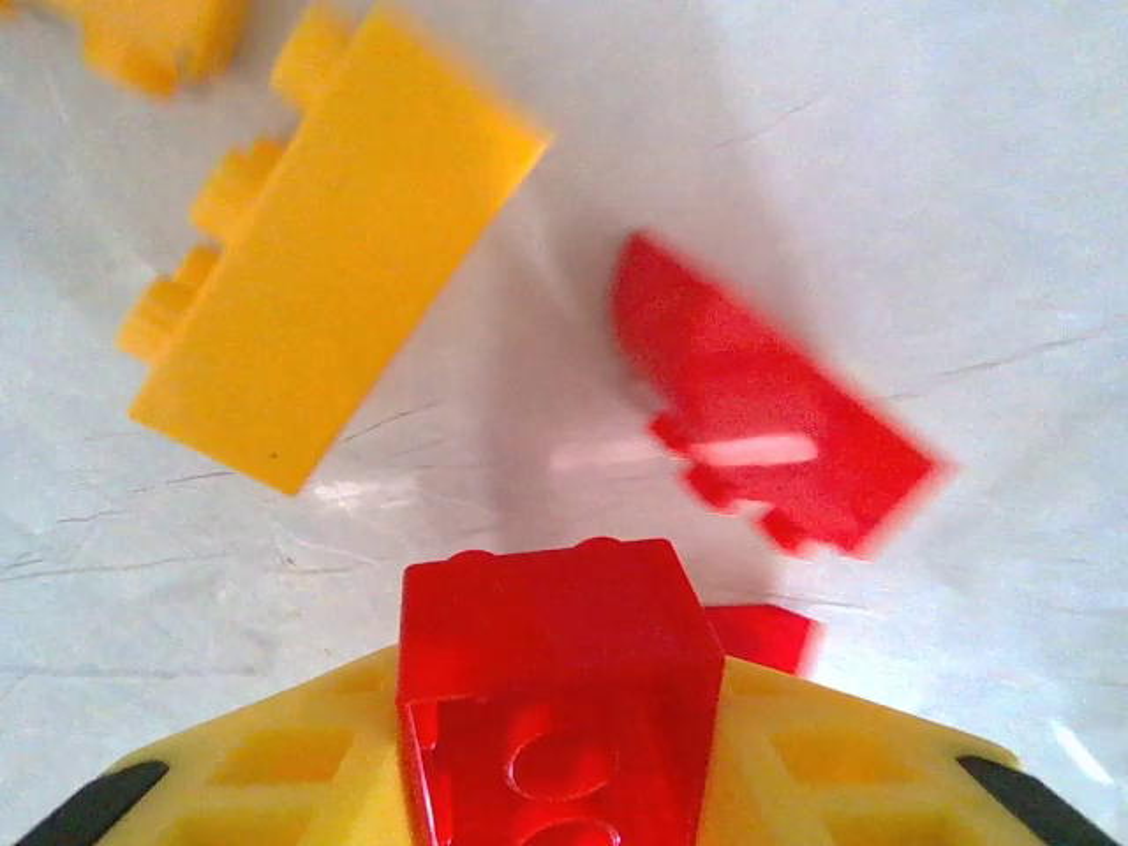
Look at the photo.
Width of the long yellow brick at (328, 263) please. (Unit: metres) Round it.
0.02

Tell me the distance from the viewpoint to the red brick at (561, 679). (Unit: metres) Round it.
0.07

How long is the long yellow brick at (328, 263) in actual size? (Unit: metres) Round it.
0.05

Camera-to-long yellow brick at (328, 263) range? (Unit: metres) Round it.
0.07

